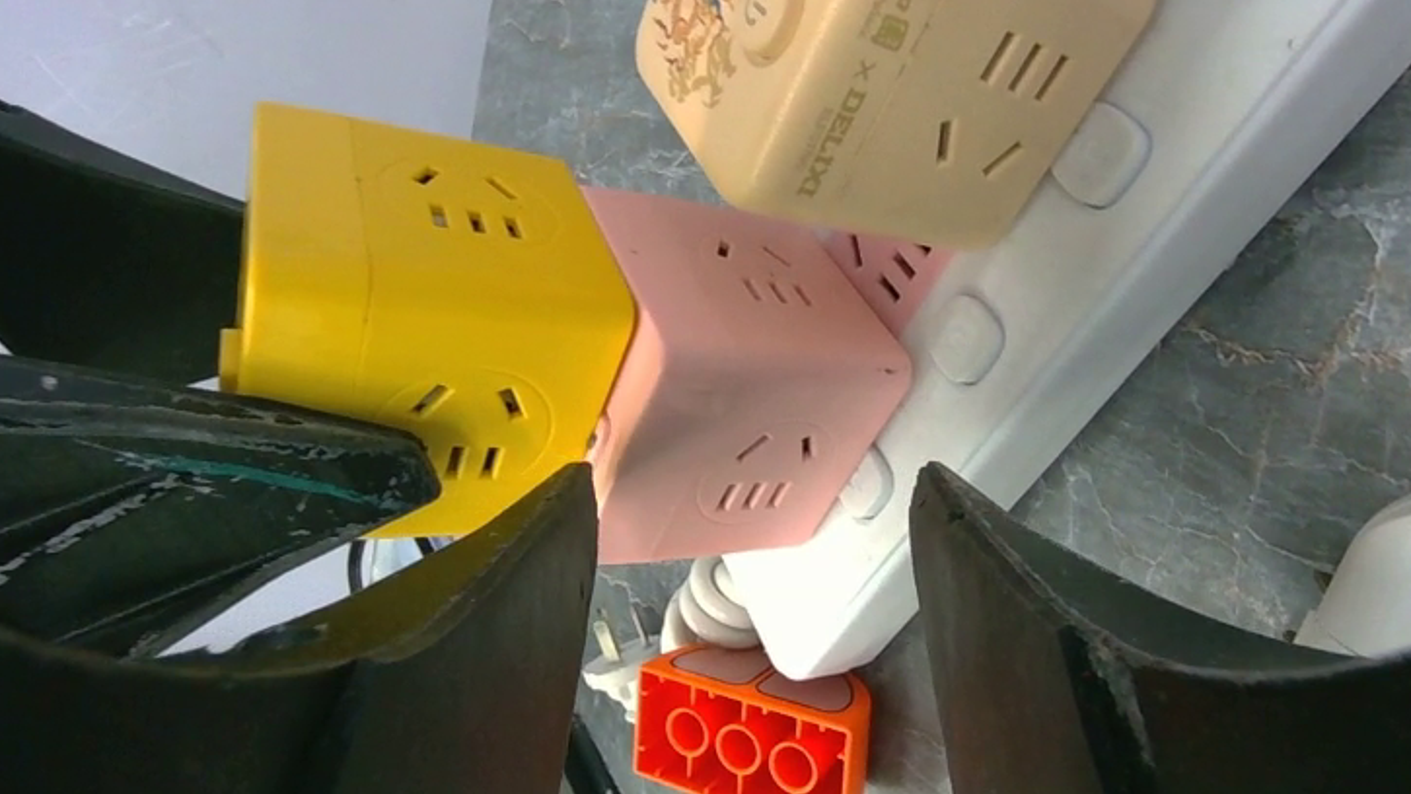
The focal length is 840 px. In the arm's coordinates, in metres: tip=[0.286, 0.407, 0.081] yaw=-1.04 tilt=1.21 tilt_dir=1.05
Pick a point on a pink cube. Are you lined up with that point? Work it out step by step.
Pink cube: pixel (763, 376)
Where the gripper would land if lowered vertically: (1007, 468)
Error right in the image: about -0.001 m
Error up in the image: about 0.018 m
Image right, in the arm's axes = (cos(yaw), sin(yaw)) = (cos(-1.04), sin(-1.04)) = (0.506, -0.862)
Image up, in the arm's axes = (-sin(yaw), cos(yaw)) = (0.862, 0.506)
Move = error right * image right + error up * image up = -0.001 * (0.506, -0.862) + 0.018 * (0.862, 0.506) = (0.015, 0.010) m
Target = tip + move = (0.286, 0.407) + (0.015, 0.010) = (0.301, 0.417) m
Length of the move = sqrt(0.015^2 + 0.010^2) = 0.018 m
Lined up (within 0.02 m)? 0.018 < 0.02, so yes
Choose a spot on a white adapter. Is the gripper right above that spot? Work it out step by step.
White adapter: pixel (878, 51)
Where the gripper would land if lowered vertically: (1007, 468)
Error right in the image: about 0.043 m, ignoring height (the point only appears left of the landing spot because of the viewpoint)
Error up in the image: about 0.059 m
Image right, in the arm's axes = (cos(yaw), sin(yaw)) = (cos(-1.04), sin(-1.04)) = (0.506, -0.862)
Image up, in the arm's axes = (-sin(yaw), cos(yaw)) = (0.862, 0.506)
Move = error right * image right + error up * image up = 0.043 * (0.506, -0.862) + 0.059 * (0.862, 0.506) = (0.073, -0.007) m
Target = tip + move = (0.286, 0.407) + (0.073, -0.007) = (0.359, 0.400) m
Length of the move = sqrt(0.073^2 + (-0.007)^2) = 0.073 m
Lined up (within 0.02 m)? 0.073 >= 0.02, so no
